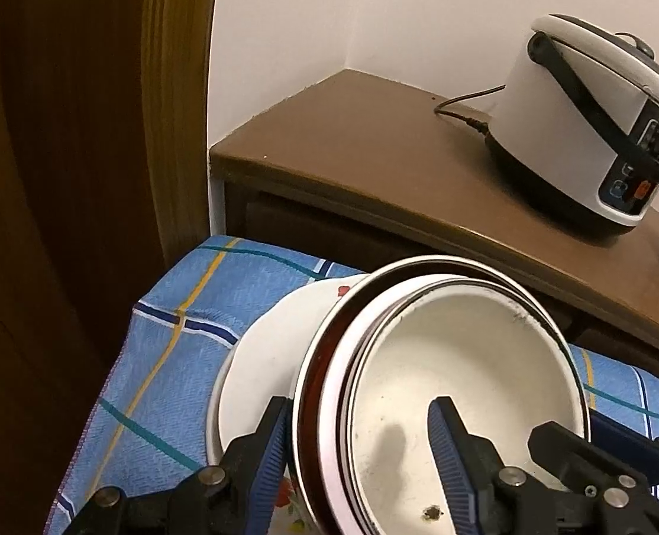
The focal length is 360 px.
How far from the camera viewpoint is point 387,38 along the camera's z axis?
1.732 feet

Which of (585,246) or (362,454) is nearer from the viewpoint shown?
(362,454)

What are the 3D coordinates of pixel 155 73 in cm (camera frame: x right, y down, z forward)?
(-10.8, -12.3, 18.4)

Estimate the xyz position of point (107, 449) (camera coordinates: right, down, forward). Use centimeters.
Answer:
(-13.6, 10.2, 16.7)

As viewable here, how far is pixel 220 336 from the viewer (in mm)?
218

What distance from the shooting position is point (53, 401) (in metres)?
0.39

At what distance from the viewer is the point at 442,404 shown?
10.6 centimetres

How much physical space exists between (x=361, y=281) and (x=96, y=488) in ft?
0.60

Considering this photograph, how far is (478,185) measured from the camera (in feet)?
1.10

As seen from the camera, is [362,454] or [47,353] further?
[47,353]

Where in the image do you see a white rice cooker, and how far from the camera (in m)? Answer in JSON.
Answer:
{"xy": [593, 125], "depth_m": 0.232}

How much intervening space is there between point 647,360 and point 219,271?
0.44 m

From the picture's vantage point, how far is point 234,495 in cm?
6.9

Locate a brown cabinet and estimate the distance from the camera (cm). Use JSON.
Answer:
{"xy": [356, 153], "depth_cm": 32.9}

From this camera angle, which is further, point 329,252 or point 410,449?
point 329,252

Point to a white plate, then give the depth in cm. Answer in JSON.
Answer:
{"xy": [265, 341], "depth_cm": 18.2}

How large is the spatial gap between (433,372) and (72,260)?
394mm

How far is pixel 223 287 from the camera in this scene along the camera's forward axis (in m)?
0.25

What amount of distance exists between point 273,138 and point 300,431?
0.29 m

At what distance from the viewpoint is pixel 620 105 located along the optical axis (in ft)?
0.69
